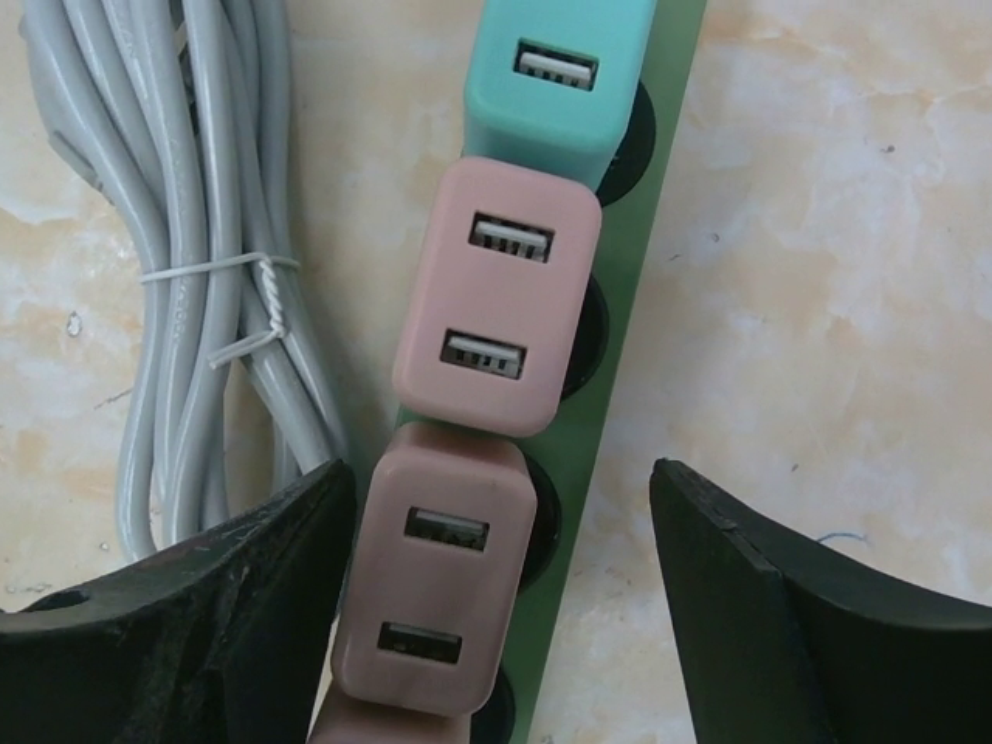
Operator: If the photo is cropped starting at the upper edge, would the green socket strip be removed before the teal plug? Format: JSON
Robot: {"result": "no"}
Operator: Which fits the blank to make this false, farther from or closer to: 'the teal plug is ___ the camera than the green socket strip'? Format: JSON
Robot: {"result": "farther from"}
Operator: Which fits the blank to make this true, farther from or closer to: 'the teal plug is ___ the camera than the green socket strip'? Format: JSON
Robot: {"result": "closer to"}
